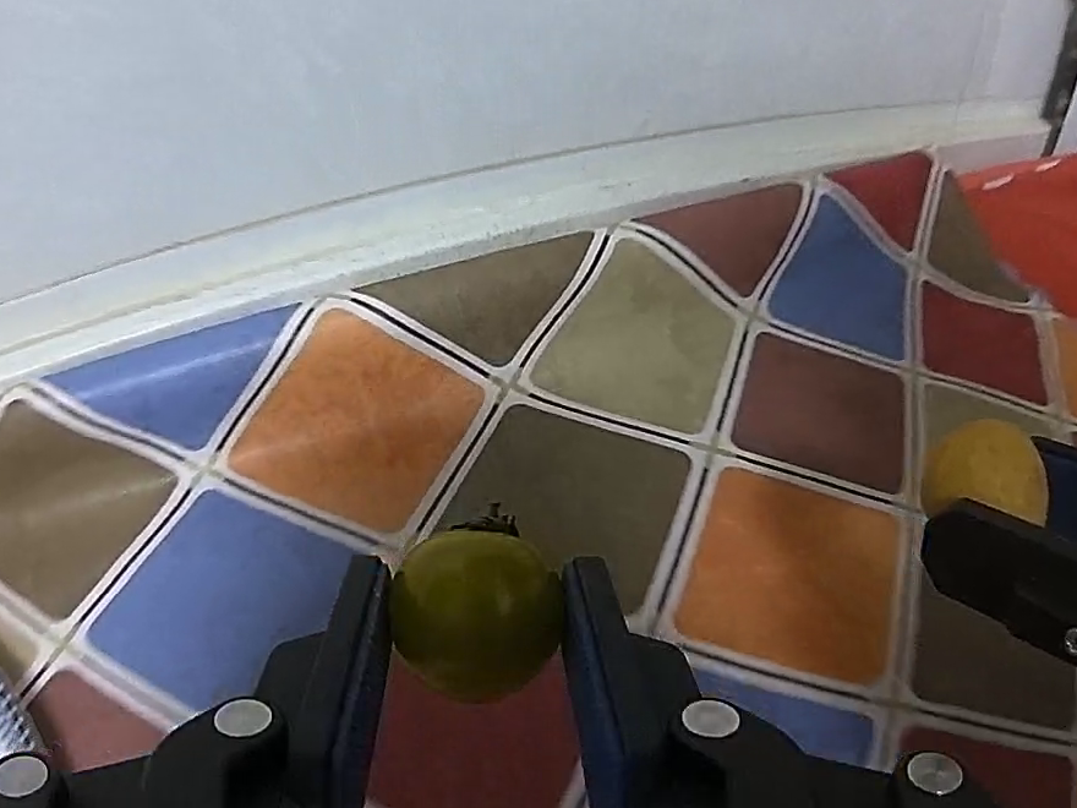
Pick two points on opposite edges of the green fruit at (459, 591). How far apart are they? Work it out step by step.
Real span ≈ 2.9 cm
Edges: (416, 542), (535, 677)
Span in the image = √((535 - 416)² + (677 - 542)²) = 180 px
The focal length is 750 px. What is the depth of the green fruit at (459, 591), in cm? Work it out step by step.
Depth = focal length · real span / span in the image = 750 · 2.9 / 180 = 12.1 cm
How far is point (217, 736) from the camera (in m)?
0.074
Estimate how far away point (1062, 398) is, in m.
0.260
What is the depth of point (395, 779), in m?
0.169
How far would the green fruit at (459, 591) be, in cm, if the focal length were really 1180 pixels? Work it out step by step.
Depth = focal length · real span / span in the image = 1180 · 2.9 / 180 = 19.0 cm
